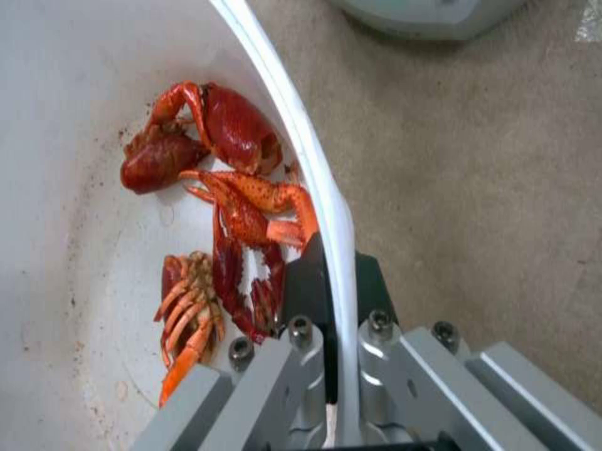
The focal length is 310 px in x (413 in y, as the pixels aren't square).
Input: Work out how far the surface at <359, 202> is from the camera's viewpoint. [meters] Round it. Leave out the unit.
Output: 0.77
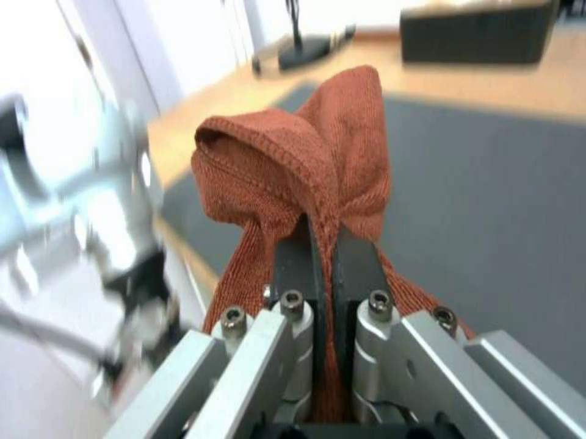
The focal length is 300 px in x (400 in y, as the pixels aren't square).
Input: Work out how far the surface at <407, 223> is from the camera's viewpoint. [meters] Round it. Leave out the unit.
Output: 0.36
